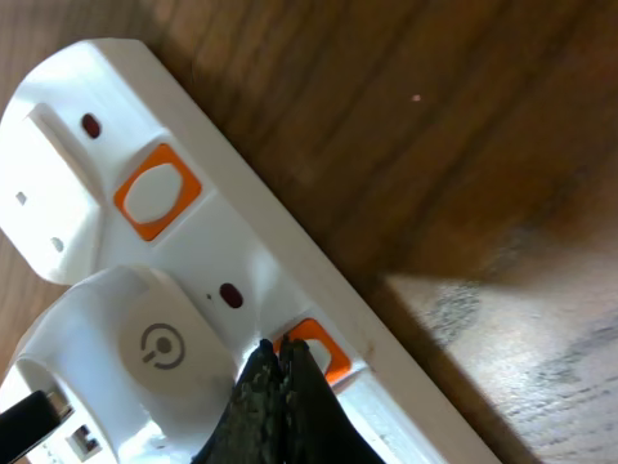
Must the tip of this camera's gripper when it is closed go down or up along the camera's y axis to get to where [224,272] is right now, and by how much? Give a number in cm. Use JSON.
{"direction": "up", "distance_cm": 2.5}

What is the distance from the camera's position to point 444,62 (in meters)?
0.084

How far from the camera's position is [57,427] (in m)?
0.077

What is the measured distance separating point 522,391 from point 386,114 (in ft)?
0.234

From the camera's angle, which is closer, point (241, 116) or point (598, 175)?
point (598, 175)

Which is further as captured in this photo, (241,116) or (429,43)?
(241,116)

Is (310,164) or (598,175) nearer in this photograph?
(598,175)

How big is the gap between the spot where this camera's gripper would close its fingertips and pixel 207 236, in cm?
3.7

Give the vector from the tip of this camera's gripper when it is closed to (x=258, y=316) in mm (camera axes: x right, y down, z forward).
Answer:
(-3, -14, 4)

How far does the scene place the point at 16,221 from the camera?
119 mm

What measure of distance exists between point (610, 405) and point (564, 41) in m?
0.075

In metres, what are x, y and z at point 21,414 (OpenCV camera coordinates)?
(-0.053, 0.034, 0.072)

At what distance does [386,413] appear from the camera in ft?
0.319

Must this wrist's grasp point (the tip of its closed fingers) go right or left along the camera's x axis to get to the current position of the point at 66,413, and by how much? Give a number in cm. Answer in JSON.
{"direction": "left", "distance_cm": 3.8}

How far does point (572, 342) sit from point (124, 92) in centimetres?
11.4

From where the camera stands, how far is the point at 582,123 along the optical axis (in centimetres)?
7.9

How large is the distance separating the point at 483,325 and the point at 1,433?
0.101 meters

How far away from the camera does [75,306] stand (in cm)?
7.9

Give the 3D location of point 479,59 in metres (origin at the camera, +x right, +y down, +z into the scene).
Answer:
(0.032, -0.032, 0.081)

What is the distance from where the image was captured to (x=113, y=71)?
9.5 centimetres

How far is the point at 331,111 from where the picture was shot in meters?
0.097

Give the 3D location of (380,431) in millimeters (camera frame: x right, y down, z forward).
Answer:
(16, 46, 98)

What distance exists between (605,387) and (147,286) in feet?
0.324

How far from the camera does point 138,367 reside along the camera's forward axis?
7.5 cm
